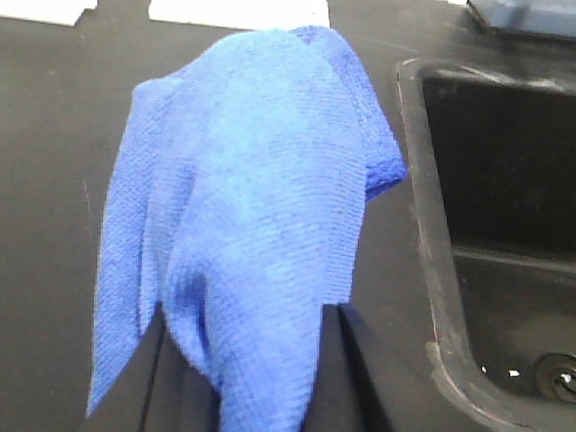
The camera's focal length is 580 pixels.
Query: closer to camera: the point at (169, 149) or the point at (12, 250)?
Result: The point at (169, 149).
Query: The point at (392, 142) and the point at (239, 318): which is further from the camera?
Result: The point at (392, 142).
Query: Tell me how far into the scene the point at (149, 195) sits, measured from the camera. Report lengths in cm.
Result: Approx. 13.3 centimeters.
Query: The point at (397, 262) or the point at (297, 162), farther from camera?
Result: The point at (397, 262).
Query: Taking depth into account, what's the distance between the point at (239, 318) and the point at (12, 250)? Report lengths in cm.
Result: Approx. 36.0 centimeters.
